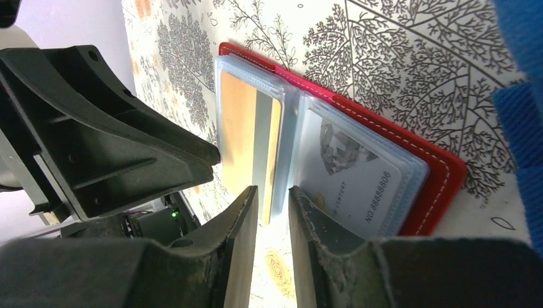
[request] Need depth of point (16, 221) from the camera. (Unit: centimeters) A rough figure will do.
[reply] 58 centimetres
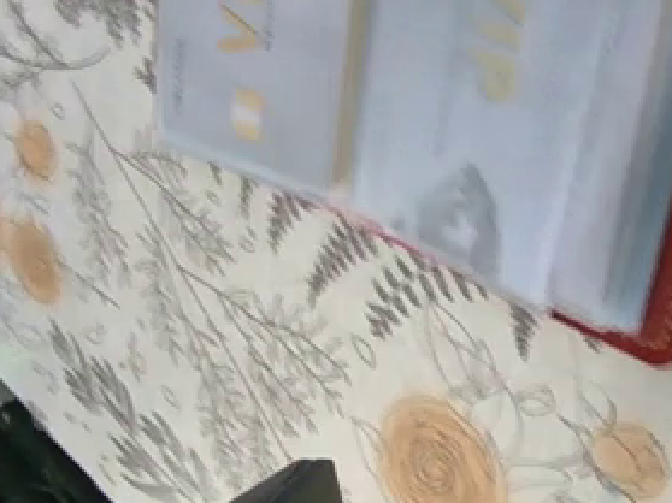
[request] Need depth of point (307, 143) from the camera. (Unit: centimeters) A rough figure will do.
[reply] 24 centimetres
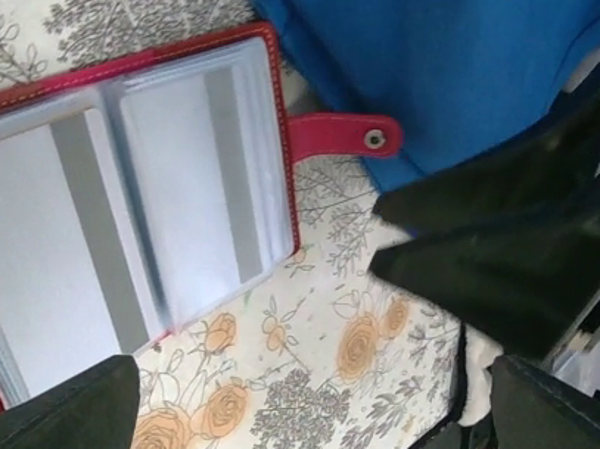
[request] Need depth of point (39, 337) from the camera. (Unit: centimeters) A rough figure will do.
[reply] 19 centimetres
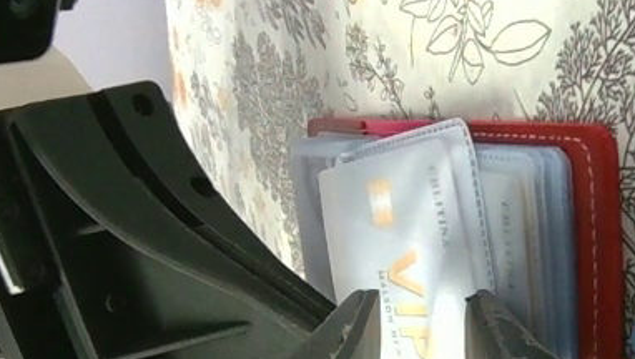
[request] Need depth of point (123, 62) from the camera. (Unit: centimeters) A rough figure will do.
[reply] 61 centimetres
